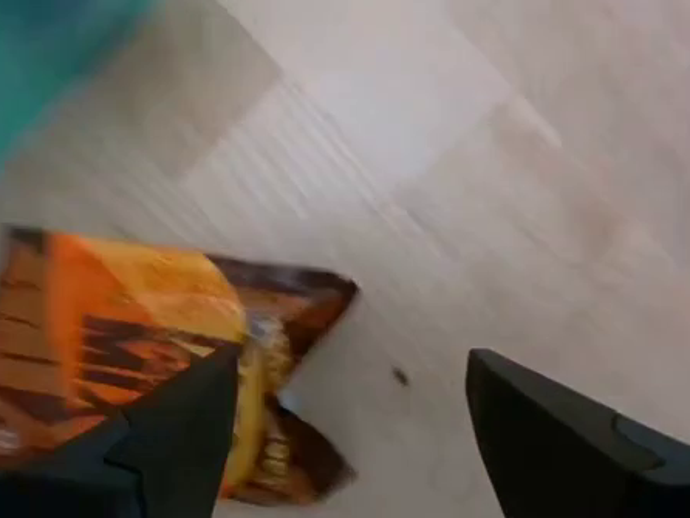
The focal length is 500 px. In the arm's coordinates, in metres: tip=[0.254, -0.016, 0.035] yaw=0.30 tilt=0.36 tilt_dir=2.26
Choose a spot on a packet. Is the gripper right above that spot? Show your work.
Packet: pixel (113, 310)
Going straight down, the gripper lands at: (360, 337)
Error right in the picture ≈ -0.071 m
Error up in the picture ≈ 0.010 m
Picture right, in the arm's axes = (cos(yaw), sin(yaw)) = (cos(0.30), sin(0.30)) = (0.955, 0.296)
Picture up, in the arm's axes = (-sin(yaw), cos(yaw)) = (-0.296, 0.955)
Move = error right · picture right + error up · picture up = -0.071 · (0.955, 0.296) + 0.010 · (-0.296, 0.955) = (-0.071, -0.011) m
Goal = tip + move = (0.254, -0.016) + (-0.071, -0.011) = (0.183, -0.027) m
Length of the move = √((-0.071)² + (-0.011)²) = 0.072 m
Lined up (within 0.02 m)? 0.072 ≥ 0.02, so no
